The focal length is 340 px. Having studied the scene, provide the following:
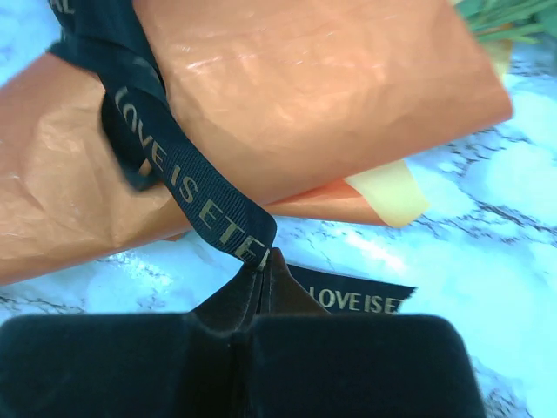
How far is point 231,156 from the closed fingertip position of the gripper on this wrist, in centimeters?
4.6

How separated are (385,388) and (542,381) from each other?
0.26m

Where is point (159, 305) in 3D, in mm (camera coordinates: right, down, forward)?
(-69, 54, 195)

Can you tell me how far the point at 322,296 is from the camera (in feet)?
0.65

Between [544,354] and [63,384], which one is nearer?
[63,384]

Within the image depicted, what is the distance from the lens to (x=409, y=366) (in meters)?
0.03

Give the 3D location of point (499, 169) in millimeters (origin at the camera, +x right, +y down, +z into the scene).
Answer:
(138, -26, 212)

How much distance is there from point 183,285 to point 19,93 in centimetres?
11.9

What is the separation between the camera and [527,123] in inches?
8.42

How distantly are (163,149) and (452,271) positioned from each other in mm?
182

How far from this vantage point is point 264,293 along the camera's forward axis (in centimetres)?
9.4

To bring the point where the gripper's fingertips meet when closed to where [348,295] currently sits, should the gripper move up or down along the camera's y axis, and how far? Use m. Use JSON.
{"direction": "down", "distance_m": 0.030}

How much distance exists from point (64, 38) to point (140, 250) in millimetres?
109

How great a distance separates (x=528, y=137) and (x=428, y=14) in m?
0.12

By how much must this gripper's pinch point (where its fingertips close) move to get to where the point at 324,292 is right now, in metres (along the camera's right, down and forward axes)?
(0.031, 0.027, 0.049)

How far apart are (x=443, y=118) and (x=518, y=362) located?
0.16m

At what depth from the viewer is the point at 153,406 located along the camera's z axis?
30mm

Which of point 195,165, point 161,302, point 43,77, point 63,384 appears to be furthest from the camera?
point 161,302

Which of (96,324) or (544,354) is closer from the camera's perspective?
(96,324)

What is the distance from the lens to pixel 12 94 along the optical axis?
144mm

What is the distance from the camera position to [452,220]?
0.21 m

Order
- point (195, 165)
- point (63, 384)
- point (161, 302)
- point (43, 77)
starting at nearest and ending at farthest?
point (63, 384)
point (195, 165)
point (43, 77)
point (161, 302)

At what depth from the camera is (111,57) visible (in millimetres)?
129

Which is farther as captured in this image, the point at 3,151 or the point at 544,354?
the point at 544,354

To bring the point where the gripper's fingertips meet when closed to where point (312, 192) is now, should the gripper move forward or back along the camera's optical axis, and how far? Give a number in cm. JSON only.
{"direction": "forward", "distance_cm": 4.1}

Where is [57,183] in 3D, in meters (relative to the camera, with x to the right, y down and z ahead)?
(-0.091, -0.011, 0.138)

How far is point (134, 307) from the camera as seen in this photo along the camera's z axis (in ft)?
0.63
